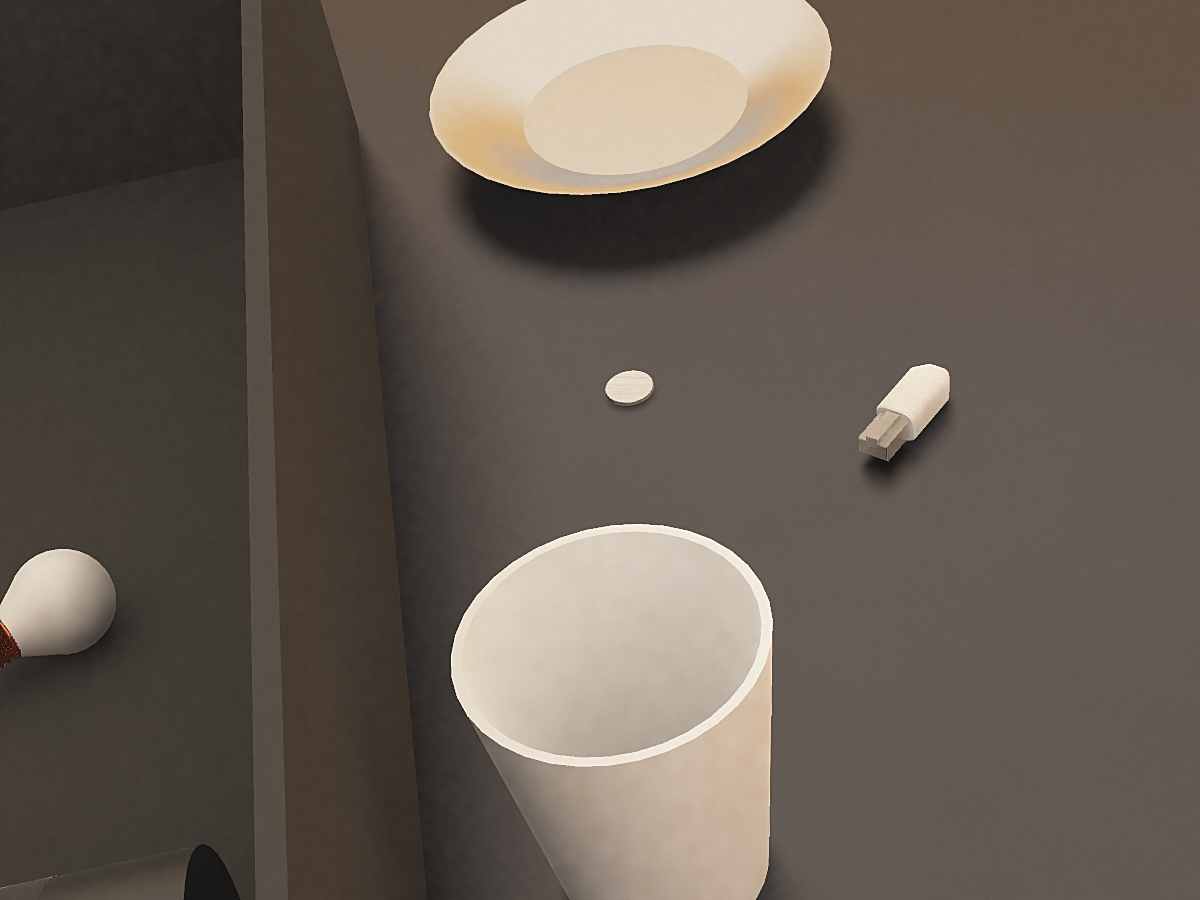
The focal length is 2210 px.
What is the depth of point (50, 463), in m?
0.850
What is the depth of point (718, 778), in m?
0.585
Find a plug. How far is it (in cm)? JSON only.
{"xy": [906, 411], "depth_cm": 77.2}
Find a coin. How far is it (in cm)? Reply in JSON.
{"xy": [629, 388], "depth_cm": 82.5}
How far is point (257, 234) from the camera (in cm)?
64.3
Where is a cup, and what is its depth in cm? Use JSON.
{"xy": [624, 684], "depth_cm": 65.8}
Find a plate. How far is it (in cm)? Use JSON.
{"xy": [626, 89], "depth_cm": 97.3}
